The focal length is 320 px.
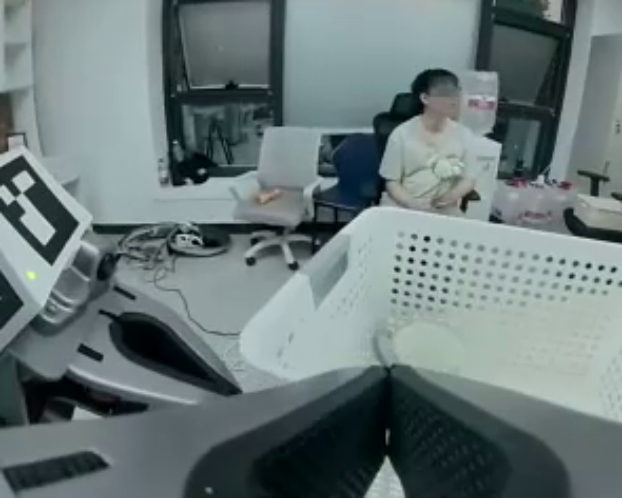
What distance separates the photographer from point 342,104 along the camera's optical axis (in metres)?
2.438

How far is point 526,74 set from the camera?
218.5 centimetres

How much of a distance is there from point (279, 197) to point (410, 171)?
37.40 inches

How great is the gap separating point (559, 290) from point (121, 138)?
2776 mm

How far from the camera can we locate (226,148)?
276.9cm

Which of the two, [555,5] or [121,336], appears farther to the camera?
[555,5]

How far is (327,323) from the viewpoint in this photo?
27.8 centimetres

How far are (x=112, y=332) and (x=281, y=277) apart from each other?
1.892 m

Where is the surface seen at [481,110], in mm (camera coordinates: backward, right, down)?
(-1794, 1115, -930)

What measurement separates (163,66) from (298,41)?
1099 mm

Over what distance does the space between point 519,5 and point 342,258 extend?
124.61 inches

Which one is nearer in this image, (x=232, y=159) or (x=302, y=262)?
(x=302, y=262)

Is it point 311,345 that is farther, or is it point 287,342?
point 311,345

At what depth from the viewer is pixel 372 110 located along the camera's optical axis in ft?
8.009

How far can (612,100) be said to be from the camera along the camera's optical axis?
1577 millimetres

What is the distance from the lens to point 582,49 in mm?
1784

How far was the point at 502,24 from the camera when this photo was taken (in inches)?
78.13

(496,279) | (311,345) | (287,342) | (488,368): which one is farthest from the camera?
(488,368)

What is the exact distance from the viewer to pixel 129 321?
0.632ft

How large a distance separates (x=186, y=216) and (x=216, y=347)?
133.0 cm

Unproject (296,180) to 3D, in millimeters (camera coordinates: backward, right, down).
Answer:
(-2225, -112, -475)

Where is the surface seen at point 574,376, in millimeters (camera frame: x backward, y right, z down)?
(-315, 331, 182)

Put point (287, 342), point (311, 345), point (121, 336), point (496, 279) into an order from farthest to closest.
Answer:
point (496, 279) → point (311, 345) → point (287, 342) → point (121, 336)
